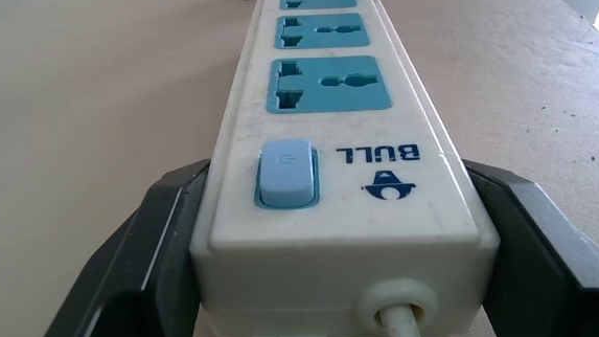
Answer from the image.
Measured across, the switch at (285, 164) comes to 1.1 centimeters.
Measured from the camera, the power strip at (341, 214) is 7.7 centimeters away.
